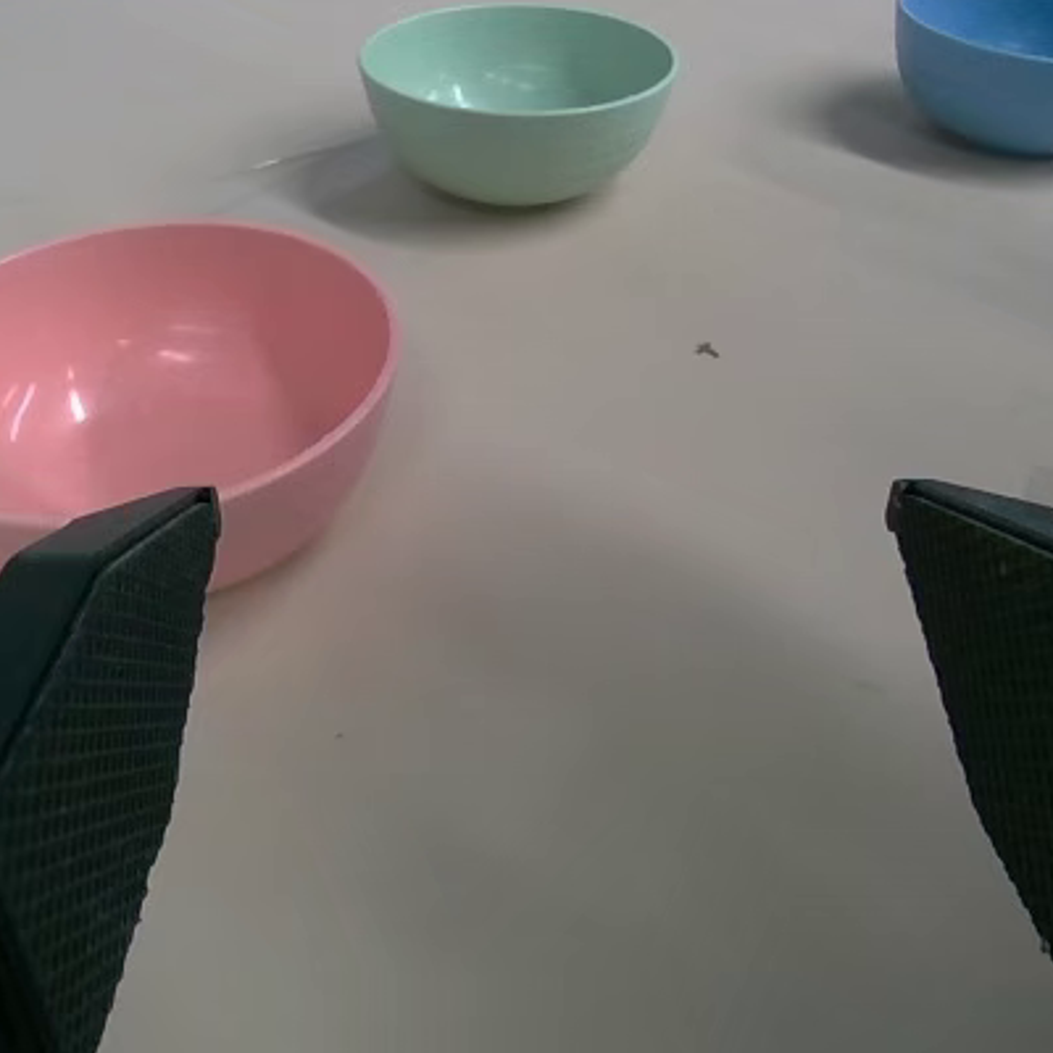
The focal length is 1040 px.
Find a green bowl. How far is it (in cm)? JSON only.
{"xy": [509, 82], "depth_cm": 47.3}
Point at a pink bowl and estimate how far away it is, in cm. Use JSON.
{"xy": [106, 369], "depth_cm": 30.4}
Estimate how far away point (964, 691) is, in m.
0.088
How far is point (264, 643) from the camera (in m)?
0.242
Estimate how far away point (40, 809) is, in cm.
6.3
